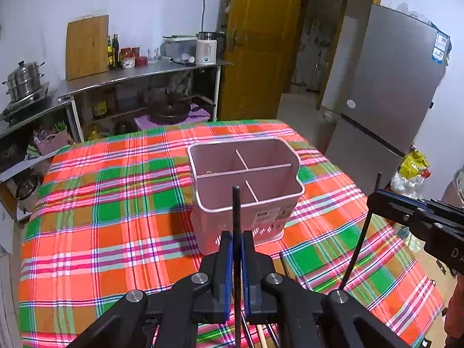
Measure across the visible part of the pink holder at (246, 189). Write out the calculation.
Real span ≈ 13.4 cm
Edge pixels: (237, 138), (252, 230)
Span in pixels = √((252 - 237)² + (230 - 138)²) = 93 px
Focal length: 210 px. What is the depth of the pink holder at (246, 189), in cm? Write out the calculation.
Distance = focal length × real span / span in pixels = 210 × 13.4 / 93 = 30.3 cm
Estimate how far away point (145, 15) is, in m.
1.07
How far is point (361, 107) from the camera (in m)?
1.03
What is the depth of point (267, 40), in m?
1.53
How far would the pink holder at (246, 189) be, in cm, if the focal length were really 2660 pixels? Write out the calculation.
Distance = focal length × real span / span in pixels = 2660 × 13.4 / 93 = 383.3 cm
